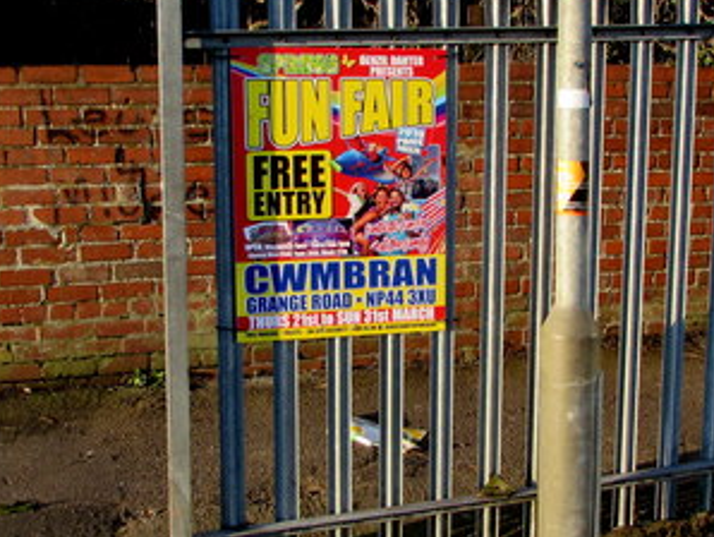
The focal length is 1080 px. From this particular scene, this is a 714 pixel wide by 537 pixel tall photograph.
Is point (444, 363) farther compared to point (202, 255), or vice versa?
point (202, 255)

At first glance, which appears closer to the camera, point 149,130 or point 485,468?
point 485,468

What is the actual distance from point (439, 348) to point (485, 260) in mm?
330

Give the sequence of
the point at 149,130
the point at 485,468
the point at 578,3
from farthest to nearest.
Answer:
the point at 149,130, the point at 485,468, the point at 578,3

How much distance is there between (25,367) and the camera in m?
5.72

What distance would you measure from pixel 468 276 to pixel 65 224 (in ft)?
7.34

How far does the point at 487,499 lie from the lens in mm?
3675

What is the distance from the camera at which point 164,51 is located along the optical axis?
3088 millimetres

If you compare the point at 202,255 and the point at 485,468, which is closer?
the point at 485,468

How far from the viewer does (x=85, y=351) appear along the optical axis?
578 centimetres

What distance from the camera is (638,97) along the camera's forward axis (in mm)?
3540

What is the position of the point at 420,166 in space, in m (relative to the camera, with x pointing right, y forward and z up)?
(0.20, 3.44, 0.33)

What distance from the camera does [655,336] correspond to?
675cm

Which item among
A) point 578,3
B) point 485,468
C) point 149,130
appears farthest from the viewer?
point 149,130

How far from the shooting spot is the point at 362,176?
11.1ft

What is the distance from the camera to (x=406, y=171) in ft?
11.2

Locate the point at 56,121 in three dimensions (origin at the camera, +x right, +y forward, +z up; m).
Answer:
(-1.52, 5.48, 0.75)

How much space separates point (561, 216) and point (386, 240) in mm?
578

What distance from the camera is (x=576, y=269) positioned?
3221mm

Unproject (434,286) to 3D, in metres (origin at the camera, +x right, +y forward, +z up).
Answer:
(0.26, 3.53, -0.06)

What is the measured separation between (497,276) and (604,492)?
1.03 metres

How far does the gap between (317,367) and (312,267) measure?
278cm

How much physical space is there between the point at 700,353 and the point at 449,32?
3.81m
